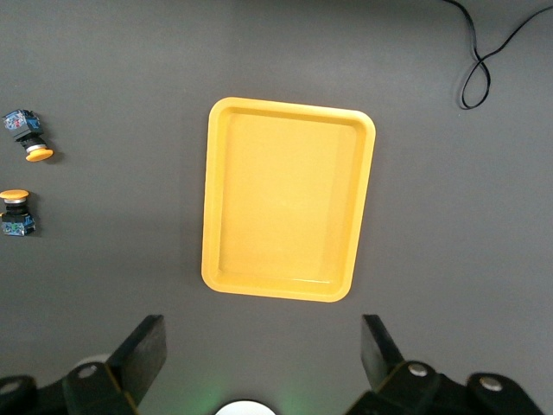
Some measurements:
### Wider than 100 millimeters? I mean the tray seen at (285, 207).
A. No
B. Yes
B

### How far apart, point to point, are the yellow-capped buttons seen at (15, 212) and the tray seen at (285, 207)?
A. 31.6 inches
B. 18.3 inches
B

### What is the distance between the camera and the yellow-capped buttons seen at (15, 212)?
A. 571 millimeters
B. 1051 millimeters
A

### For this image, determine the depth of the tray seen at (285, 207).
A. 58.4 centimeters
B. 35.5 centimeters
A

